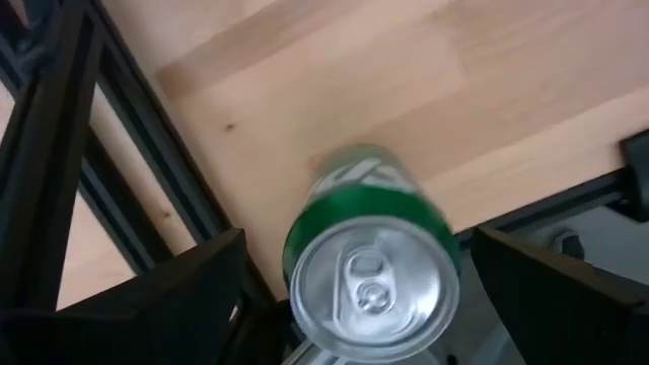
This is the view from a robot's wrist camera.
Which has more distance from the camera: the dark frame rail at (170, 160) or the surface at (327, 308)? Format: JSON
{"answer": "dark frame rail at (170, 160)"}
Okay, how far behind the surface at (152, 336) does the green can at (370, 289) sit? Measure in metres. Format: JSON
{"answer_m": 0.051}
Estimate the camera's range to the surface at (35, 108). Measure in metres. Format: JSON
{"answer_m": 0.132}
